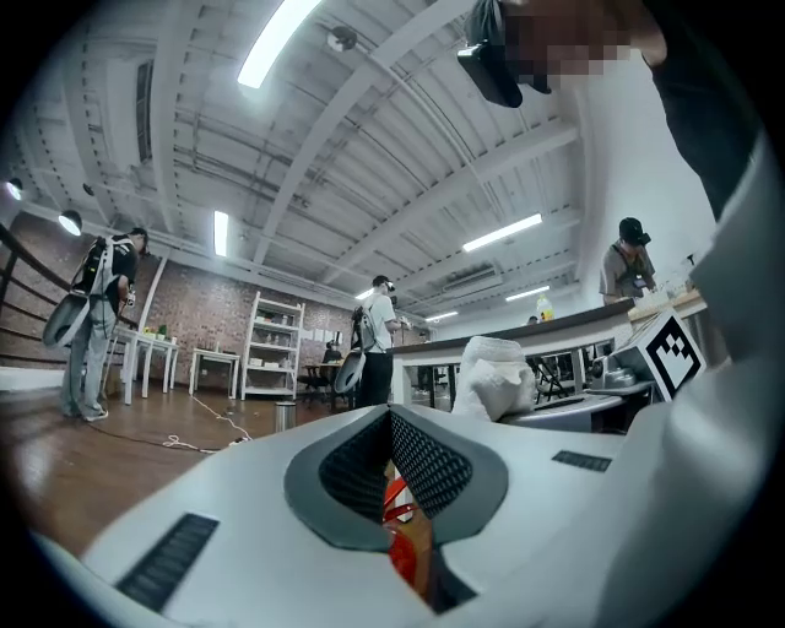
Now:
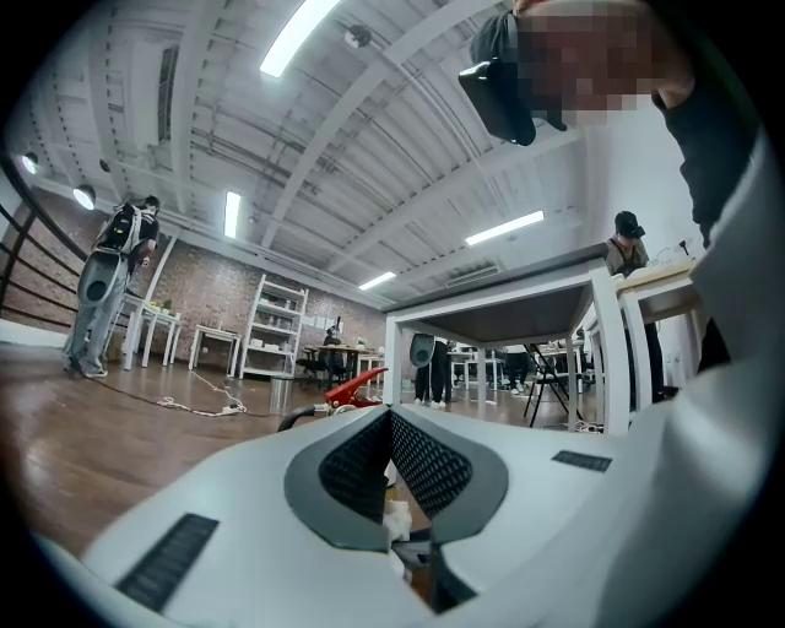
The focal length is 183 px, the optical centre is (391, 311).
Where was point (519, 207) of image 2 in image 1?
[515, 210]
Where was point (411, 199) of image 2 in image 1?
[405, 207]
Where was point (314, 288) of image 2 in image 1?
[310, 301]
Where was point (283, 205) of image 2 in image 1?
[274, 220]
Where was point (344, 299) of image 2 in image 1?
[341, 309]
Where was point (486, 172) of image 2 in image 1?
[481, 177]
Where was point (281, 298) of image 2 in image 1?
[277, 314]
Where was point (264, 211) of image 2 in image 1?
[254, 227]
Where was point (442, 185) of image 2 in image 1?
[436, 192]
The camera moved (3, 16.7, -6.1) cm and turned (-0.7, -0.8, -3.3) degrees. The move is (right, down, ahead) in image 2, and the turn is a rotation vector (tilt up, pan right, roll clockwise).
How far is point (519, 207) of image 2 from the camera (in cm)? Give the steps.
In image 1: (515, 210)
Lens distortion: too large to triangulate
Depth by eye ≈ 261.4 cm
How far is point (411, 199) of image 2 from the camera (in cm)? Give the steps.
In image 1: (405, 207)
Lens distortion: too large to triangulate
Depth by eye ≈ 271.4 cm
